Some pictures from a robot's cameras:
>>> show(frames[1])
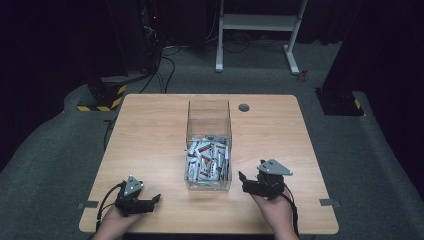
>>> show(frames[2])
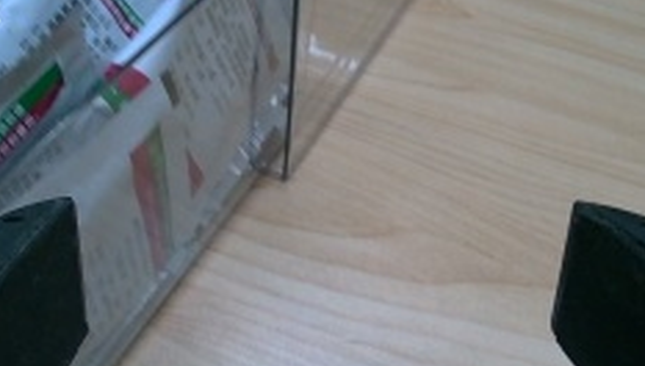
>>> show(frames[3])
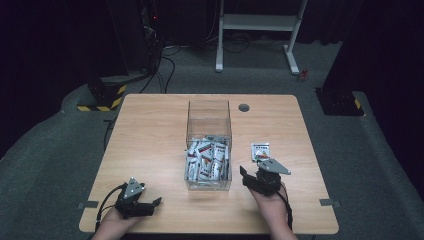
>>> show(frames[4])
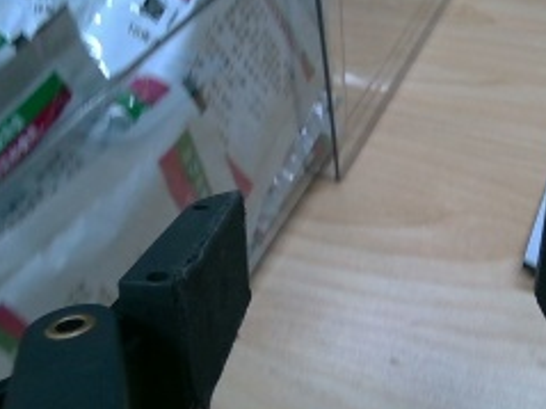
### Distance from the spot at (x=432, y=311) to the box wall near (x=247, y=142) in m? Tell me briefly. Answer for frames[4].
Around 0.087 meters.

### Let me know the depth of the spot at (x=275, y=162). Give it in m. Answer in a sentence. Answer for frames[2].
That's 0.246 meters.

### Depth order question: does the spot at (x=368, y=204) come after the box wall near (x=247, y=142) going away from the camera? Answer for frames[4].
yes

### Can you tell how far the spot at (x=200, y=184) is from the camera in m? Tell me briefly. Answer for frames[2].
Roughly 0.190 meters from the viewpoint.

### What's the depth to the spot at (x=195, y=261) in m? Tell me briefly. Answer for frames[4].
About 0.076 meters.

